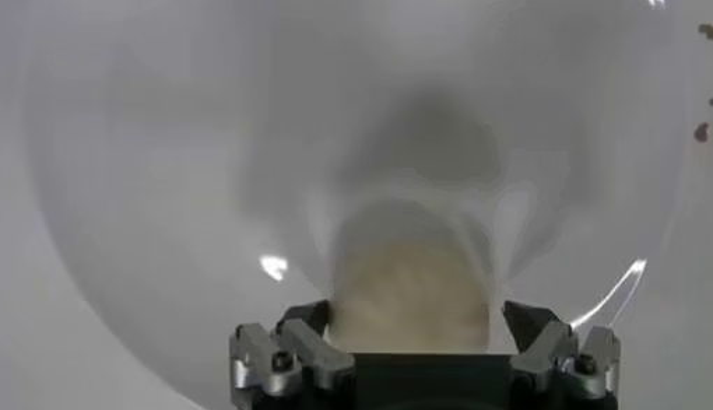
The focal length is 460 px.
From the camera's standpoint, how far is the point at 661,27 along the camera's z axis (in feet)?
0.746

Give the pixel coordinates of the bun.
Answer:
(408,297)

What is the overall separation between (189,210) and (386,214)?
0.323ft

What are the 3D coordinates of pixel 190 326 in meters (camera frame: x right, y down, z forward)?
(-0.081, 0.060, 0.233)

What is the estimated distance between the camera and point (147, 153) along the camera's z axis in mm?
229

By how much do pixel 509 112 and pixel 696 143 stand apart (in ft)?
0.369

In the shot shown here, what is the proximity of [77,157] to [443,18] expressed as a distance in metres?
0.189

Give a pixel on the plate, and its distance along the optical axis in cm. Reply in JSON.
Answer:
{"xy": [154, 153], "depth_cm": 23.0}

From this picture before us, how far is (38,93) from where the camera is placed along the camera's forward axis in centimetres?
21.5

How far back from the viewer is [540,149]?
0.238 metres

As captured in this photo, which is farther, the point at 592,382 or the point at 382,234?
the point at 382,234

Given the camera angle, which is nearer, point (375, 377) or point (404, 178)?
point (375, 377)

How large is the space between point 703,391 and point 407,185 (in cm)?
21.6

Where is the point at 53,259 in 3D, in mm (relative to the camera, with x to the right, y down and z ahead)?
(-151, 27, 243)

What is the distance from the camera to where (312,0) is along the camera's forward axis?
0.229 m

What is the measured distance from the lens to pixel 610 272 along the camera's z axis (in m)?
0.244

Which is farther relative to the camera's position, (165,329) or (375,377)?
(165,329)

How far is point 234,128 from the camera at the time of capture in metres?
0.234

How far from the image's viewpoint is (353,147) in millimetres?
238
